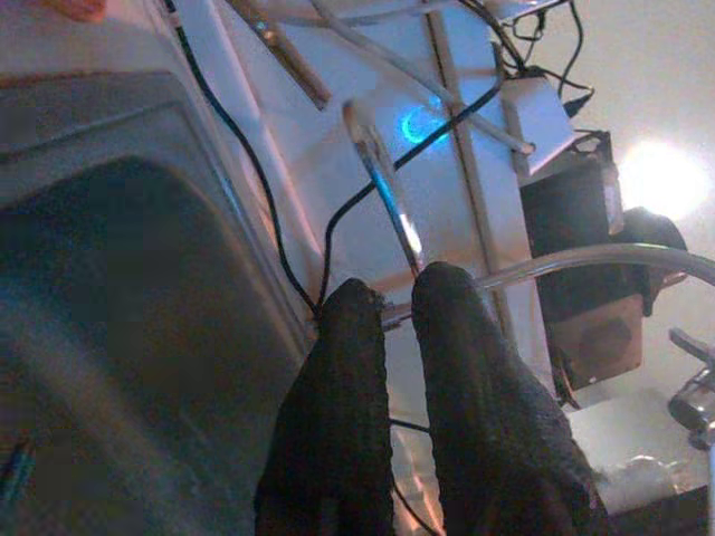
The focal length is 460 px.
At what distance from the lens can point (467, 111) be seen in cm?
32.1

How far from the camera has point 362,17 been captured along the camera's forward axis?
0.35 m

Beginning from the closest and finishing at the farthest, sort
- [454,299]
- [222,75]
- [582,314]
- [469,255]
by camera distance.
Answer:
[454,299]
[222,75]
[469,255]
[582,314]

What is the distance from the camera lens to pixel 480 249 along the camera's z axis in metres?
0.45

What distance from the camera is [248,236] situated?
33.7cm

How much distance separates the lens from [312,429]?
6.4 centimetres

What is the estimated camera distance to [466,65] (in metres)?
0.35

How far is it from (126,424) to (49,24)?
299 millimetres

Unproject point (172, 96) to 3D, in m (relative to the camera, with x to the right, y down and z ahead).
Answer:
(-0.115, -0.106, 0.280)

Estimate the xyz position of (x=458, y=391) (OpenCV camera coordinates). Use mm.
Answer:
(15, 18, 66)

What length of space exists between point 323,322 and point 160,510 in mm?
405

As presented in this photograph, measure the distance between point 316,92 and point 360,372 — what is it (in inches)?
4.67

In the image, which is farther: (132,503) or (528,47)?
(528,47)

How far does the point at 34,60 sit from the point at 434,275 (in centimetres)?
17.1

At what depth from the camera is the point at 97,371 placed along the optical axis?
33.7 cm

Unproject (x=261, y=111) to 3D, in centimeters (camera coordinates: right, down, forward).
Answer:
(-8.0, -13.1, 37.6)

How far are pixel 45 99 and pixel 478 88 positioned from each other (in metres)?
0.30

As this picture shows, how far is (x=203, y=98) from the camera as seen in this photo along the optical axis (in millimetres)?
336

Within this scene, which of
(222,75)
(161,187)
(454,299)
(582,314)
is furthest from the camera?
(582,314)

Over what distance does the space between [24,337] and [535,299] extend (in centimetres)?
45.4

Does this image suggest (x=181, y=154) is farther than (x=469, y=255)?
No

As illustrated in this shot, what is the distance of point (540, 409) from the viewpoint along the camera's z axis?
63 millimetres
